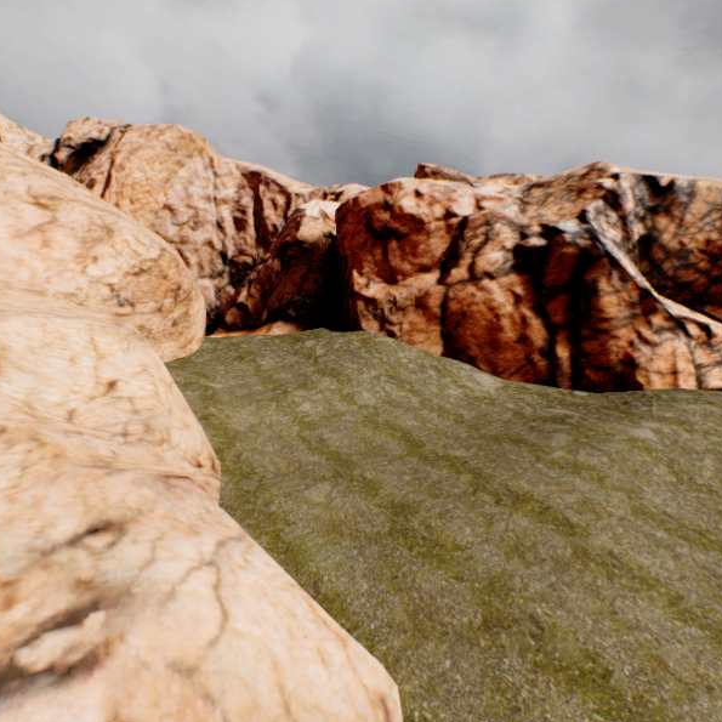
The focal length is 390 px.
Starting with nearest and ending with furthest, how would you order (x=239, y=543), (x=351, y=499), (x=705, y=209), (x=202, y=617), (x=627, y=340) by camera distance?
(x=202, y=617) → (x=239, y=543) → (x=351, y=499) → (x=627, y=340) → (x=705, y=209)

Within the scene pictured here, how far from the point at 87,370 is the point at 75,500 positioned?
5.71 meters

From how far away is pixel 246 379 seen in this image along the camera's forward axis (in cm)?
1908

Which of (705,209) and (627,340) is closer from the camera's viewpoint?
(627,340)

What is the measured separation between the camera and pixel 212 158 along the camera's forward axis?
54779 millimetres

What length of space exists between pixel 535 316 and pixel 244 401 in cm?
1641

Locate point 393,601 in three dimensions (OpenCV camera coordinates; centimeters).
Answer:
(66, 484, 790)

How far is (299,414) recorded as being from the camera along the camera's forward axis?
1640cm

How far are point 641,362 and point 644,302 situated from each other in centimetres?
310

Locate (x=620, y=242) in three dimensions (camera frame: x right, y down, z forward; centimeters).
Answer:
(1453, -667, 2177)

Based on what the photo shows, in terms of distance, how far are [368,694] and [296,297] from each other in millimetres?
27287

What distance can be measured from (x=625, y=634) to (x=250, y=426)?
12184 millimetres

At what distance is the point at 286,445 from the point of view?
554 inches

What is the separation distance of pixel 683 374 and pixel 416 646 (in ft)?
68.5

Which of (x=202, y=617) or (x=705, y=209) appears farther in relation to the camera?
(x=705, y=209)

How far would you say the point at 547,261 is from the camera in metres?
21.7

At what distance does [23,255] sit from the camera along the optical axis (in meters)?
17.3

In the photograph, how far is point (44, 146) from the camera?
6274cm

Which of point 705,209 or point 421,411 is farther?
point 705,209

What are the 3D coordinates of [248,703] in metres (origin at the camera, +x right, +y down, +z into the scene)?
(-1.33, 4.03, 4.62)

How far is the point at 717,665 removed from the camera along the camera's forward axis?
6.94 metres

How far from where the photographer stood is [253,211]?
4874cm

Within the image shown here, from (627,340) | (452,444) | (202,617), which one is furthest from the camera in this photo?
(627,340)
